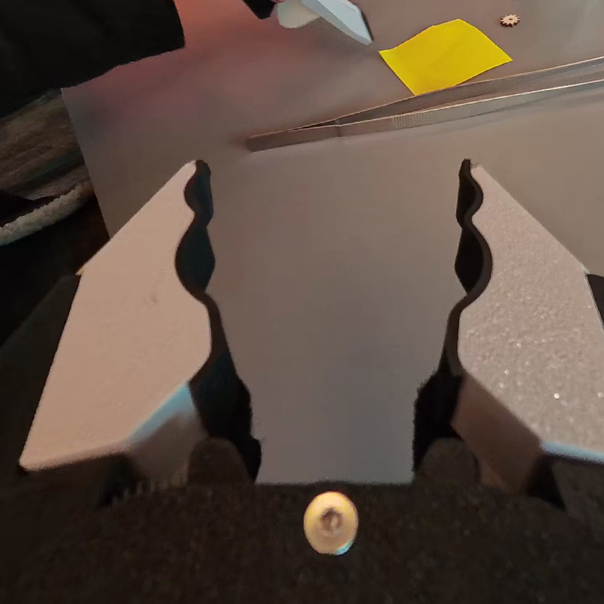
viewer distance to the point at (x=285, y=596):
52 mm
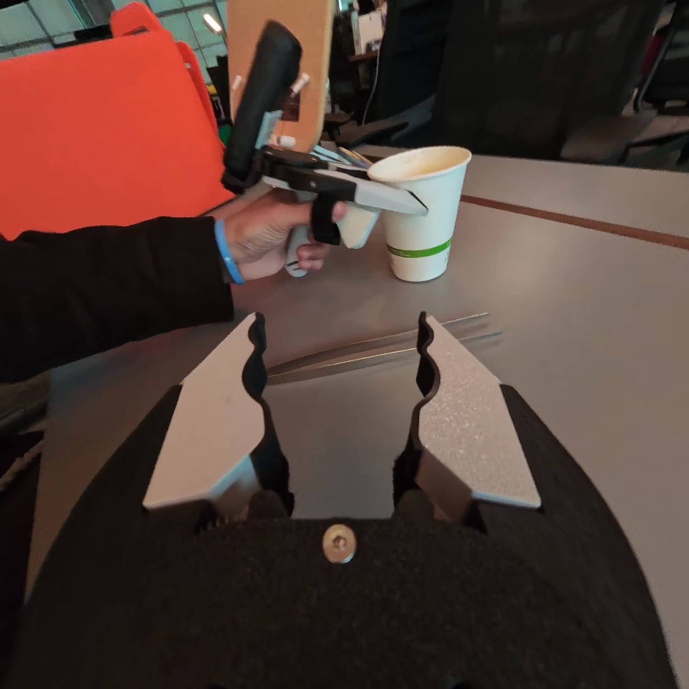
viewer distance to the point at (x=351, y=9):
2480 mm
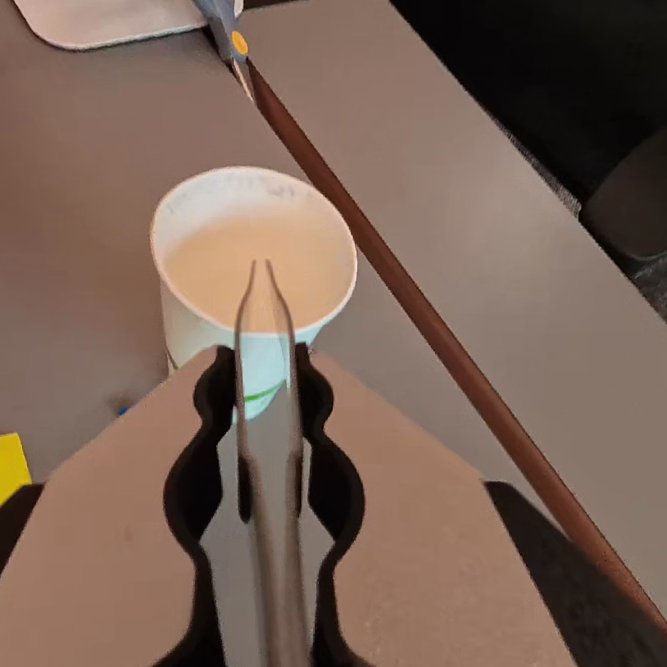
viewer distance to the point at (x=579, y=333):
467 mm
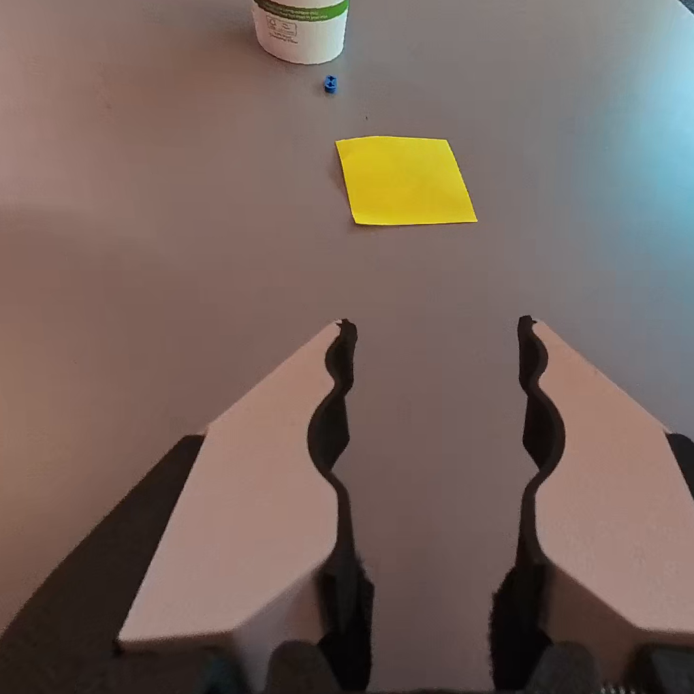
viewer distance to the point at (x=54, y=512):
229 mm
